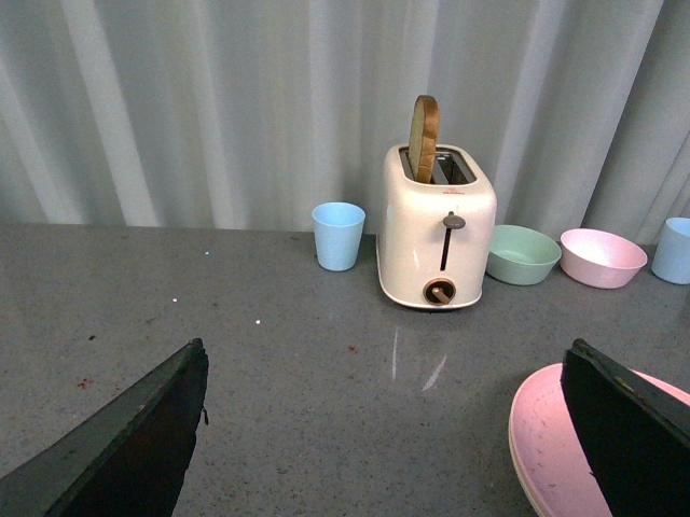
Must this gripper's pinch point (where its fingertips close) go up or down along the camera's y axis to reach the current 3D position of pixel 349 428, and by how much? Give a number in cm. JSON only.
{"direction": "down", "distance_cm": 13.5}

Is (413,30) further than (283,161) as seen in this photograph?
No

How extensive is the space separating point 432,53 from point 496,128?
0.15 m

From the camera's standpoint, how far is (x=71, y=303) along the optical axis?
56.2 cm

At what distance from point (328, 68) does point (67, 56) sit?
0.38m

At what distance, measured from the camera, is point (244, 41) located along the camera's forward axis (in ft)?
1.97

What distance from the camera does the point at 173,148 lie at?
27.28 inches

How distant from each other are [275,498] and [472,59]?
24.27 inches

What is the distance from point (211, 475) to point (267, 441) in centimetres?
5.5

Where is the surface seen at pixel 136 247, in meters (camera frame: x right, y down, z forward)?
(-0.338, -0.029, 0.695)

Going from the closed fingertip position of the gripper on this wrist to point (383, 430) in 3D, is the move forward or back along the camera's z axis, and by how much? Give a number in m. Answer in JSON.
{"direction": "forward", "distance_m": 0.308}

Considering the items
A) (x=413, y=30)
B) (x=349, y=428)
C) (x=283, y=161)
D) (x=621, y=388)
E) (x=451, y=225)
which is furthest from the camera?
(x=283, y=161)

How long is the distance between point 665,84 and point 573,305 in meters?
0.34

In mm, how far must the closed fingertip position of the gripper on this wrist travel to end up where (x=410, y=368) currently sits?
397

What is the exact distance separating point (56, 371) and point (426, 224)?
17.22 inches

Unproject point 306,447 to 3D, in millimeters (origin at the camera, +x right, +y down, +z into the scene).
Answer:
(-35, 167, 391)

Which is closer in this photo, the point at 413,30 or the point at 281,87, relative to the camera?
the point at 413,30

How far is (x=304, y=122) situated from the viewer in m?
0.65

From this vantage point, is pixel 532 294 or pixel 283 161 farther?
pixel 283 161

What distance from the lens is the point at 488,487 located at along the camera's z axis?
36.3cm

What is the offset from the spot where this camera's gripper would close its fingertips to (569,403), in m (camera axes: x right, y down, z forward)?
(0.042, 0.010, -0.005)

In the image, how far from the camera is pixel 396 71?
0.62m

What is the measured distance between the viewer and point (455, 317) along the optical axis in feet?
1.85

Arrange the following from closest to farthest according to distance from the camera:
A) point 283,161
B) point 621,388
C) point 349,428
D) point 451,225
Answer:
point 621,388 → point 349,428 → point 451,225 → point 283,161

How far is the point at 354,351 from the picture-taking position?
0.50 metres

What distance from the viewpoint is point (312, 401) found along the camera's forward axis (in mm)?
438

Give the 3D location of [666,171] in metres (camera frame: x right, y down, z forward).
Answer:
(0.511, -0.148, 0.675)
